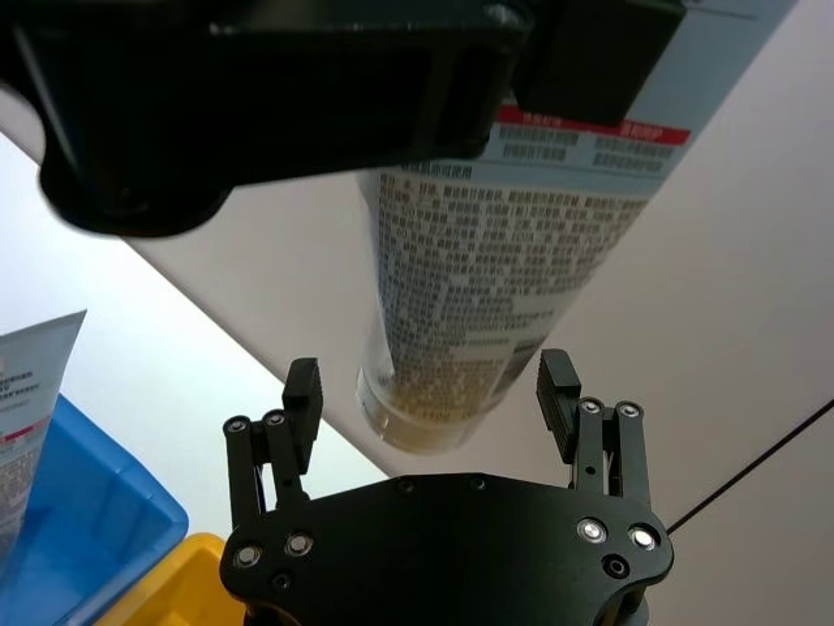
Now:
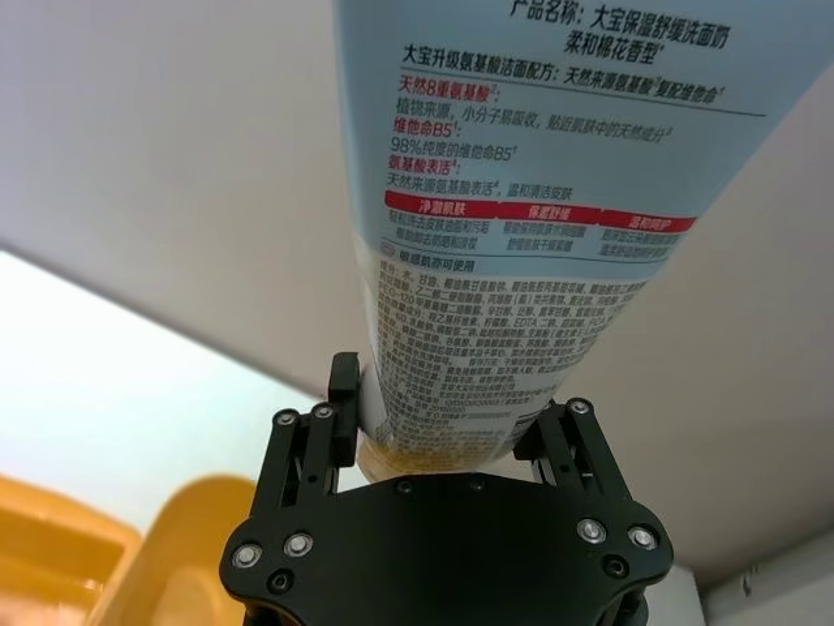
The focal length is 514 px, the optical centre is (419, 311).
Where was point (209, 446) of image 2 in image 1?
out of view
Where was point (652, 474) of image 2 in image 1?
out of view
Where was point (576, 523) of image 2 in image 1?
on the gripper
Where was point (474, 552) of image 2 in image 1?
on the gripper
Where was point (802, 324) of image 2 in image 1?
out of view
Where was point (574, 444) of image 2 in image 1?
on the gripper
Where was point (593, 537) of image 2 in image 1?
on the gripper
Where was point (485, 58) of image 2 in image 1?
out of view
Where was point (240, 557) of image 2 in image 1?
on the gripper
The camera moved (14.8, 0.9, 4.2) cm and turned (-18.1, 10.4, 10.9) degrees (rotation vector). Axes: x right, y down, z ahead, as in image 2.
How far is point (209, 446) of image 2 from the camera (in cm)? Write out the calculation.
In image 1: out of view, so can't triangulate
Depth by eye ≈ 39.4 cm
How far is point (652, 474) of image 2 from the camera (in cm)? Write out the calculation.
In image 1: out of view, so can't triangulate
Depth by eye ≈ 44.3 cm
